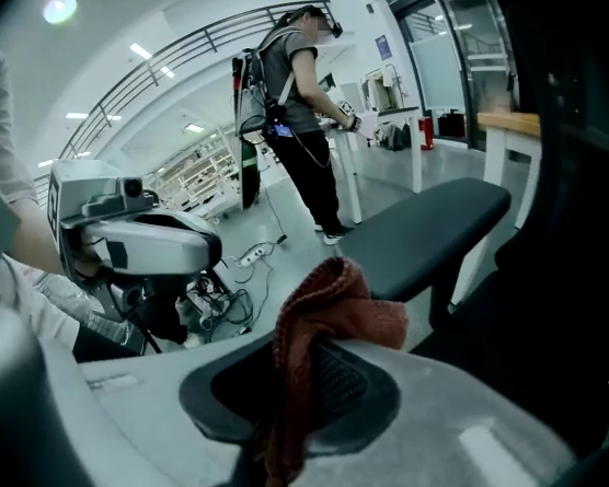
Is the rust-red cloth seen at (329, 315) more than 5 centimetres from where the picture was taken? yep
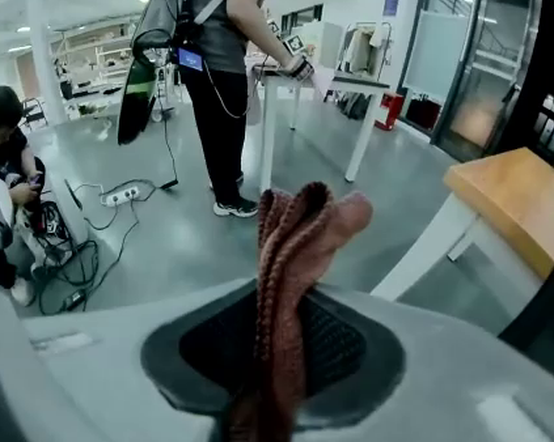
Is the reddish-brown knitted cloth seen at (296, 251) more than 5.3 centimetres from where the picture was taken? yep
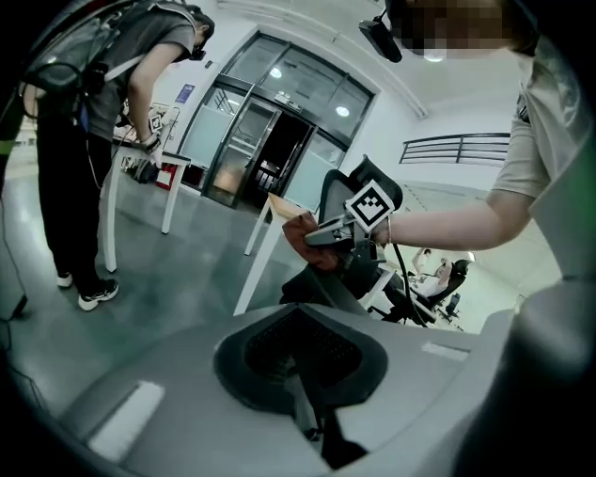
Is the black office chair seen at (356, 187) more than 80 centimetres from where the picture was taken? nope
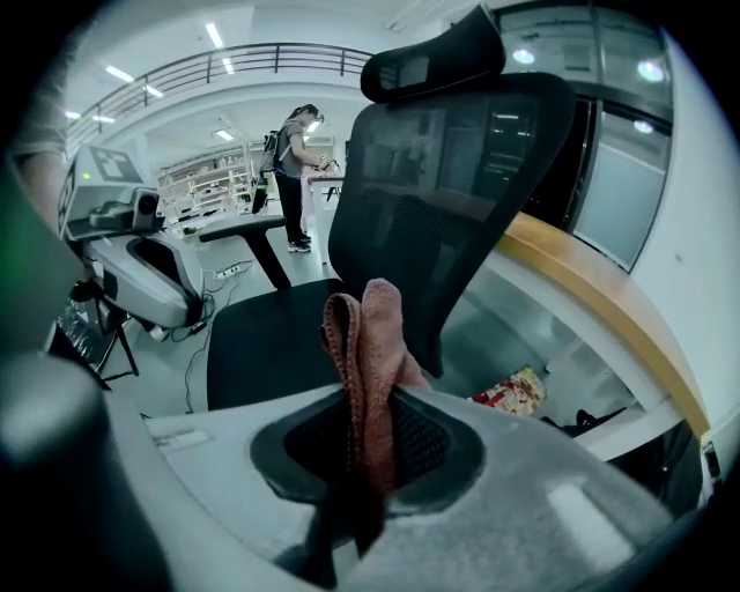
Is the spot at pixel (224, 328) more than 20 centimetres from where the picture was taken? yep
